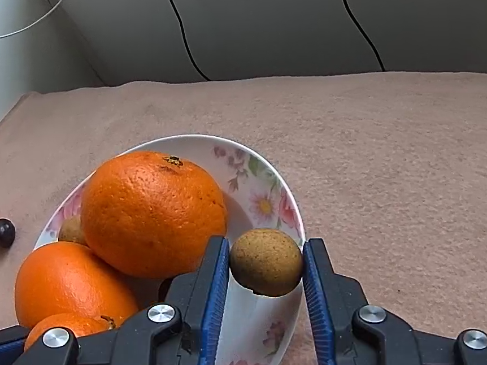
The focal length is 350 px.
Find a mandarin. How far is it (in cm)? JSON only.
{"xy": [67, 321], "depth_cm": 8.9}
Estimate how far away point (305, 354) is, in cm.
13.5
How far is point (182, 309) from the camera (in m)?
0.08
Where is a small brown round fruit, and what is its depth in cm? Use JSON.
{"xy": [266, 262], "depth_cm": 10.7}
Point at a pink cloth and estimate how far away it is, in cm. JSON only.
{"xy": [486, 199], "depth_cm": 15.3}
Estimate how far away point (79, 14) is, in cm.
48.0
